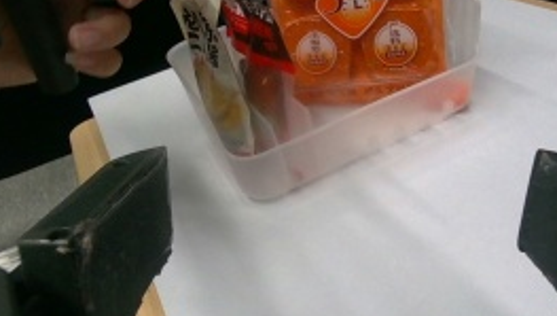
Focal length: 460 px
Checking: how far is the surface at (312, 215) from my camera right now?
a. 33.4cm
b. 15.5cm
a.
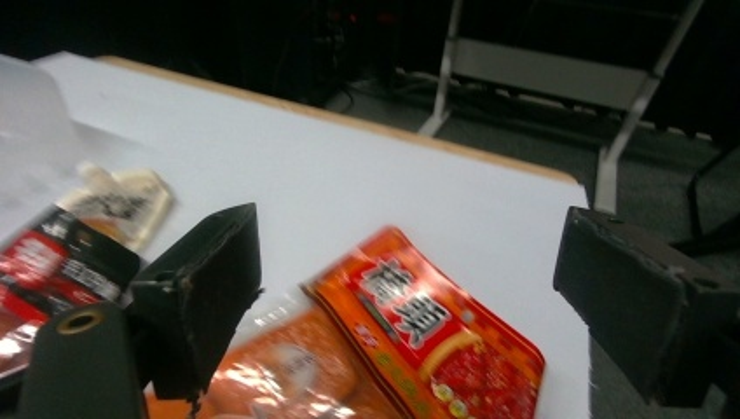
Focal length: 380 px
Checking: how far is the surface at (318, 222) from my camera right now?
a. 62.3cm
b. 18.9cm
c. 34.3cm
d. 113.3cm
c.
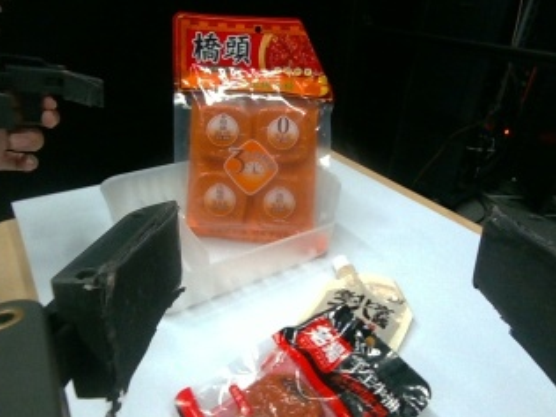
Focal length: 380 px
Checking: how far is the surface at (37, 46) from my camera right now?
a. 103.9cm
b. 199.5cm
a.
